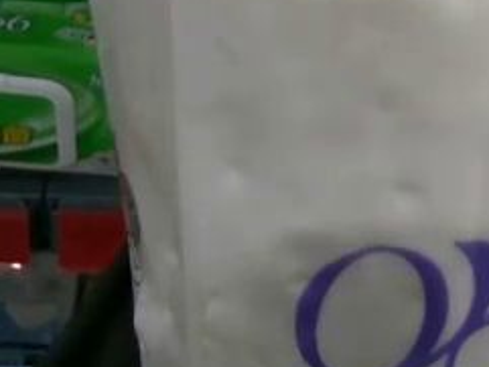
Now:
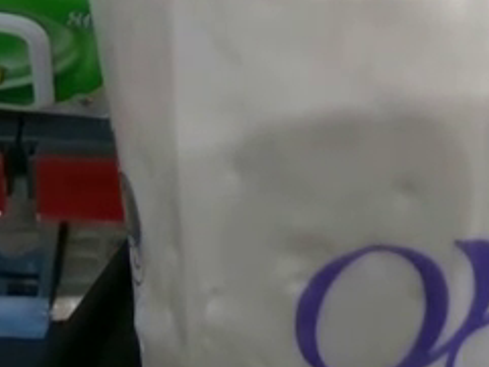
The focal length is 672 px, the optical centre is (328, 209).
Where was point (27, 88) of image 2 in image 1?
[52, 147]
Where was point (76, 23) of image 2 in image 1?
[96, 84]
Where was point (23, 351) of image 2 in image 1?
out of view
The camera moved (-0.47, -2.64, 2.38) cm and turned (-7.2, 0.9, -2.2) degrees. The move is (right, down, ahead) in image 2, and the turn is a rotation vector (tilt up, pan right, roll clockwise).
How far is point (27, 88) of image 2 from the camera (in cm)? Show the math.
Same point in image 1: (52, 147)
Lens distortion: small
Corrected for the turn = (52, 147) rotated by (7.2, -0.9, 2.2) degrees = (38, 49)
Disparity in y = 49 - 88 = -39 px
Pixels from centre = 49 - 209 = -160 px
Depth = (focal length · move down - pixels from centre · move ahead) / disparity = (672 · (-2.64) - (-160) · 2.38) / (-39) = (-1774.08 - (-380.8)) / (-39) = -1393.28 / (-39) = 35.7 cm
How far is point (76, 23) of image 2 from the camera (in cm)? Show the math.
Same point in image 1: (96, 84)
Lens distortion: small
Corrected for the turn = (96, 84) rotated by (7.2, -0.9, 2.2) degrees = (83, -16)
Disparity in y = -16 - 23 = -39 px
Pixels from centre = -16 - 209 = -225 px
Depth = (focal length · move down - pixels from centre · move ahead) / disparity = (672 · (-2.64) - (-225) · 2.38) / (-39) = (-1774.08 - (-535.5)) / (-39) = -1238.58 / (-39) = 31.8 cm
